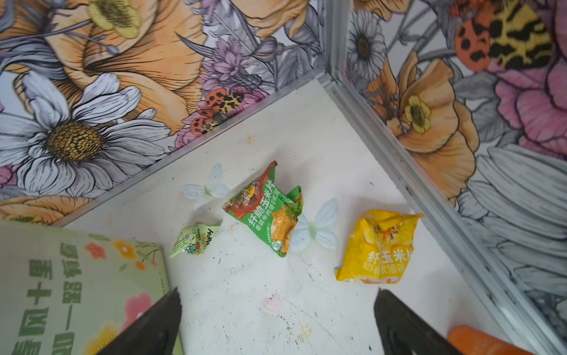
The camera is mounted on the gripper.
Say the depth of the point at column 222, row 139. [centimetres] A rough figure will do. Maybe 47 centimetres.
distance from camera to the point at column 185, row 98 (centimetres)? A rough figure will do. 42 centimetres, roughly.
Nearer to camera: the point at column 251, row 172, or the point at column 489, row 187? The point at column 489, row 187, by the look of it.
